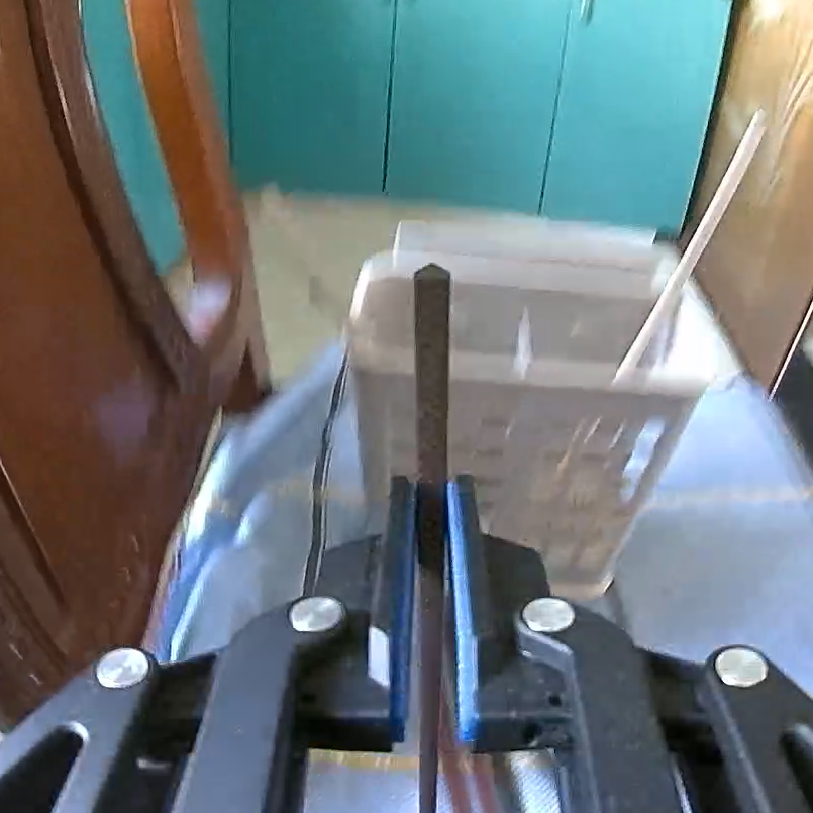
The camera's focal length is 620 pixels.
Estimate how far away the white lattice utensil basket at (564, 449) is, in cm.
26.9
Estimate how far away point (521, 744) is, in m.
0.06
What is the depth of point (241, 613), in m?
0.28
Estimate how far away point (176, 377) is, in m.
0.26
